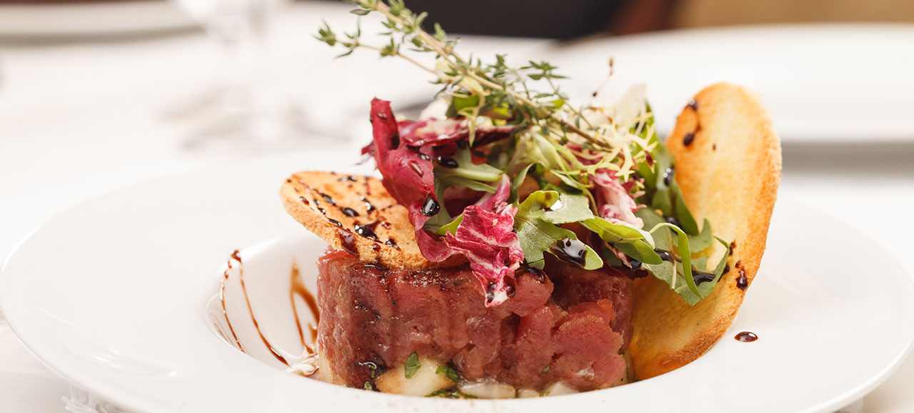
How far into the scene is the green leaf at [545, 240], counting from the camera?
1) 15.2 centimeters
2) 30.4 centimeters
2

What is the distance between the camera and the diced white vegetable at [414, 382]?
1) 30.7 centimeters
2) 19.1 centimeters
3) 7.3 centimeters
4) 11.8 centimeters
1

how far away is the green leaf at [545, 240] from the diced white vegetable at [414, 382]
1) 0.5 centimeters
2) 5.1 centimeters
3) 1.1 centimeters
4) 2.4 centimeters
2

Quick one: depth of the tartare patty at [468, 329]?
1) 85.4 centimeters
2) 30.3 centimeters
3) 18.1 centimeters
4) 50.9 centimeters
2

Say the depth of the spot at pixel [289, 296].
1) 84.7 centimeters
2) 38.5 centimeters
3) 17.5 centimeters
2

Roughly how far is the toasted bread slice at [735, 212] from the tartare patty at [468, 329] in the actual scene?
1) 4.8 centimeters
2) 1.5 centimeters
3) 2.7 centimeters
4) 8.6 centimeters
4

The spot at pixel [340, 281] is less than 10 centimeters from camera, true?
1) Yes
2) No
2

